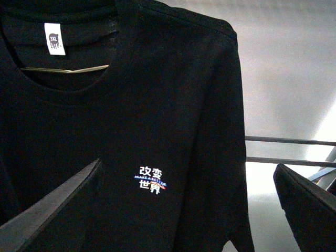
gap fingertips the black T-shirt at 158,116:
17.1 cm.
